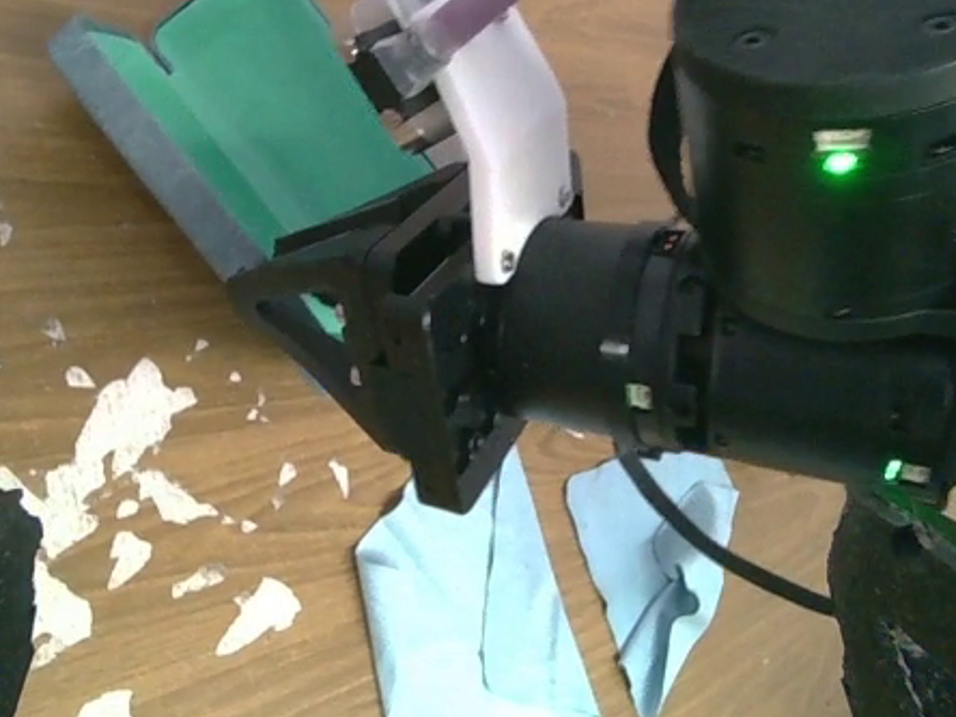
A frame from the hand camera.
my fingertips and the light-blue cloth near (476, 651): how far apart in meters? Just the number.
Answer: 0.281
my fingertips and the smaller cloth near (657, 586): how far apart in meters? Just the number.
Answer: 0.367
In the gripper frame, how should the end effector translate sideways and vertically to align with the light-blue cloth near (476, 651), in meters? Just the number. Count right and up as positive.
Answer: 0.019, -0.227
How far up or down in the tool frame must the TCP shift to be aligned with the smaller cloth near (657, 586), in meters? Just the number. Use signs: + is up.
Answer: -0.262
